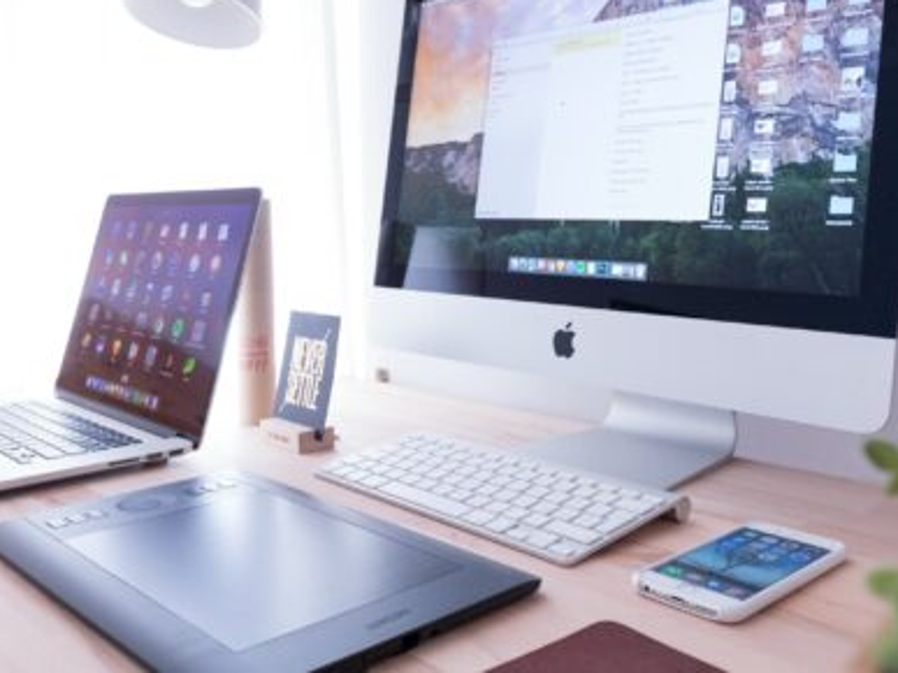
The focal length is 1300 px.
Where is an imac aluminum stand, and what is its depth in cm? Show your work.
Position in the image: (648, 442)
Edges: (525, 451), (736, 435)
Span in the image = sqrt((736 - 525)**2 + (451 - 435)**2) = 212 px
True span ~ 17.5 cm
Depth = focal length * true span / span in the image = 1300 * 17.5 / 212 = 107.3 cm
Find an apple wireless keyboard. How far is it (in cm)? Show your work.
Position in the image: (507, 495)
Edges: (316, 472), (683, 518)
Span in the image = sqrt((683 - 316)**2 + (518 - 472)**2) = 370 px
True span ~ 26.8 cm
Depth = focal length * true span / span in the image = 1300 * 26.8 / 370 = 94.2 cm
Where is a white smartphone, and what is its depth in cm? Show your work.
Position in the image: (739, 572)
Edges: (641, 592), (845, 548)
Span in the image = sqrt((845 - 641)**2 + (592 - 548)**2) = 209 px
True span ~ 13.2 cm
Depth = focal length * true span / span in the image = 1300 * 13.2 / 209 = 82.1 cm
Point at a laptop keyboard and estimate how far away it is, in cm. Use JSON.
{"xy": [33, 430], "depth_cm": 113.6}
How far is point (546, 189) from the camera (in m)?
1.097
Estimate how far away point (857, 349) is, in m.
0.889
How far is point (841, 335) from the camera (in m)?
0.897
